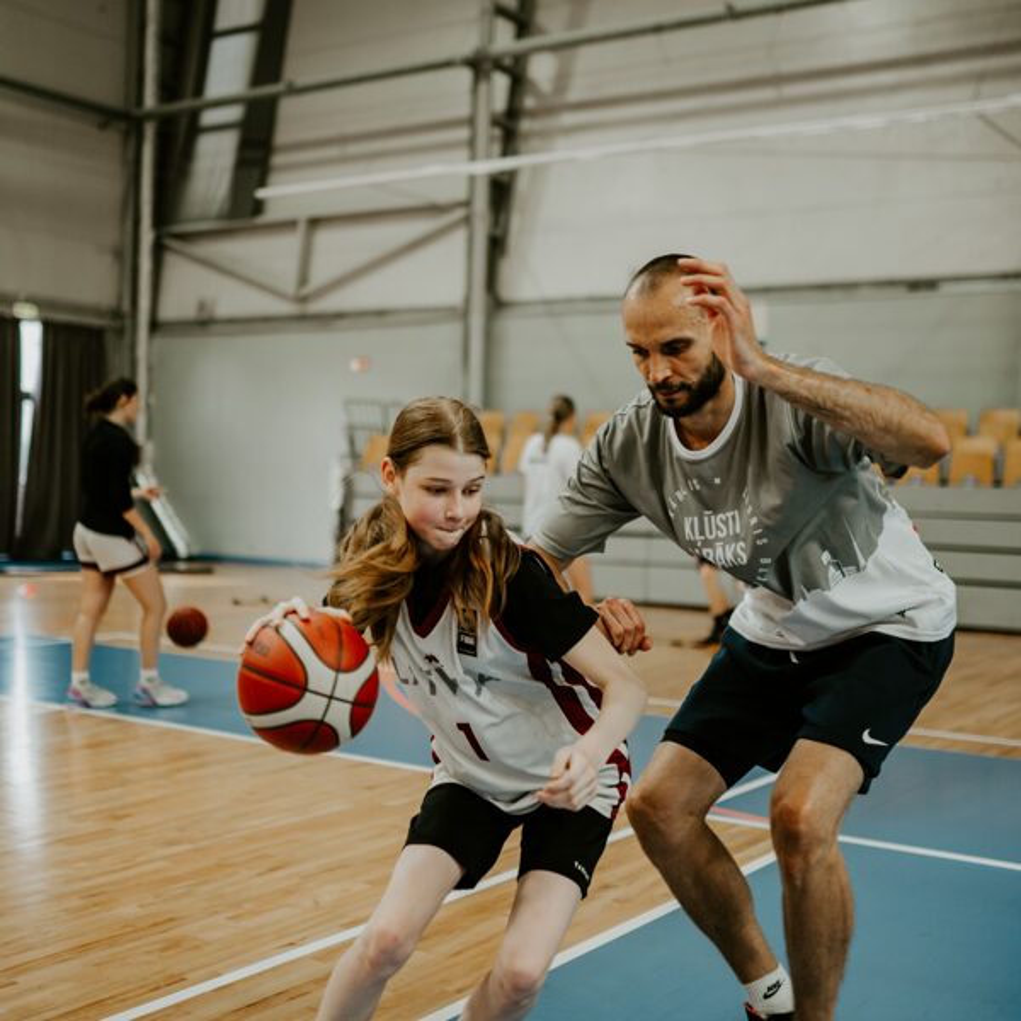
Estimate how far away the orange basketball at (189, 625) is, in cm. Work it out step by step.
Edge pixels: (165, 627), (209, 627)
True size ≈ 27.9 cm
Size in pixels = 209 - 165 = 44 px
Focal length ≈ 1290 px
Distance = focal length · true size / size in pixels = 1290 · 27.9 / 44 = 818.0 cm
